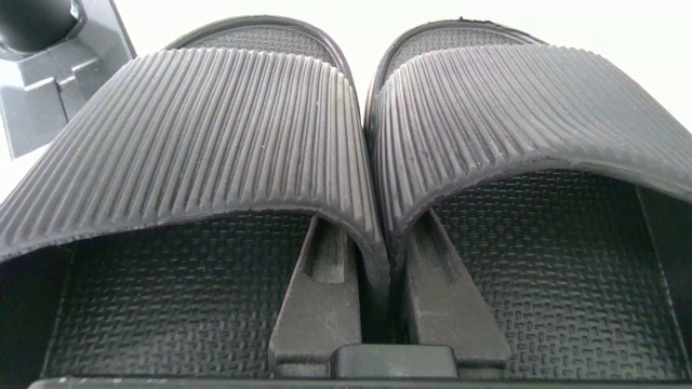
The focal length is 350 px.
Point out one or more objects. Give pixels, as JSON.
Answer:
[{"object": "black slippers", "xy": [260, 141]}]

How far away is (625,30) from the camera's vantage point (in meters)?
0.357

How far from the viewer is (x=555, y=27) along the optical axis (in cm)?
36.7

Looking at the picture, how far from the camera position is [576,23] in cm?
36.6

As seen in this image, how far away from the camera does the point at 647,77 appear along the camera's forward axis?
33.6 centimetres

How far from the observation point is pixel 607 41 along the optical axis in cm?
35.5

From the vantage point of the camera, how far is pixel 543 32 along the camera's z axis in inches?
14.35

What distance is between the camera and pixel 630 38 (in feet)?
1.158

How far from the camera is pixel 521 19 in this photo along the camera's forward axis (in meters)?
0.373
